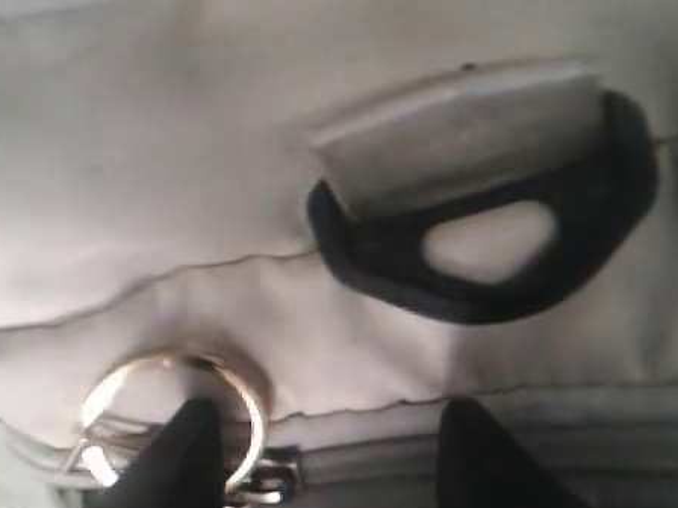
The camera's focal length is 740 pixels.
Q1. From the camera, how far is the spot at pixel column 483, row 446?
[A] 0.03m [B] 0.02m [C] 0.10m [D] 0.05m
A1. C

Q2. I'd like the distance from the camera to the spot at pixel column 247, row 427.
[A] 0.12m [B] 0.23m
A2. A

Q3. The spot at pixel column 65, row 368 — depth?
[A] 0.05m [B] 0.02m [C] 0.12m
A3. C

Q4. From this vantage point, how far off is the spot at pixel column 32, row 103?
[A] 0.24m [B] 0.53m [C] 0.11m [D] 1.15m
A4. C

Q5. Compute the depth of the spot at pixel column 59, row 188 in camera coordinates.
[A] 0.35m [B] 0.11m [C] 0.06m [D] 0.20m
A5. B

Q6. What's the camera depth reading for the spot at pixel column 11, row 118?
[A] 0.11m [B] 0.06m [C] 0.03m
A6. A

